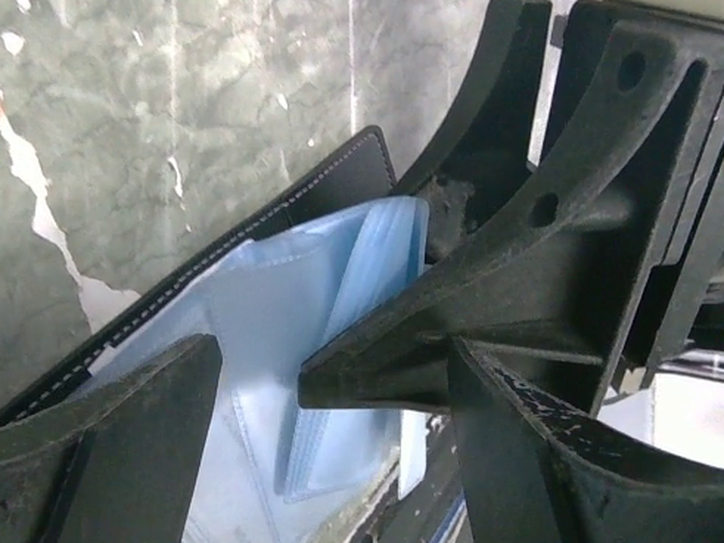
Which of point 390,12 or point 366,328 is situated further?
point 390,12

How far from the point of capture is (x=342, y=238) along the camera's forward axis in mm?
166

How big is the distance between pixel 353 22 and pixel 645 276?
0.454 feet

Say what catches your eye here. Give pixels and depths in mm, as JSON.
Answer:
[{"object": "sleeves", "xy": [272, 353], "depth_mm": 164}]

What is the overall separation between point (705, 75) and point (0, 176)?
143 millimetres

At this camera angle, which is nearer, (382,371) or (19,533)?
(19,533)

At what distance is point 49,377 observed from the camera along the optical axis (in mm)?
129

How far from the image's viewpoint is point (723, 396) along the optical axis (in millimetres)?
891

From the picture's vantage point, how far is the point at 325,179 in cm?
19.7

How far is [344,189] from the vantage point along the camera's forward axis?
0.207 meters

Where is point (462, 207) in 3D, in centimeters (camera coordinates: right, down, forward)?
(3.1, -2.0, 18.1)

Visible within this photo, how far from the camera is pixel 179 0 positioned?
0.151 meters

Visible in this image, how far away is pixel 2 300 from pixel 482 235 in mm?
109

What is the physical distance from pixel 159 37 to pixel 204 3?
0.019m

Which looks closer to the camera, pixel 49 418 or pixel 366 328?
pixel 49 418

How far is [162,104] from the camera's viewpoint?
5.89 inches

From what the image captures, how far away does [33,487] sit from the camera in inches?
2.78

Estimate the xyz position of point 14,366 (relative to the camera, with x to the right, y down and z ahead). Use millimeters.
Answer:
(-76, 21, 124)
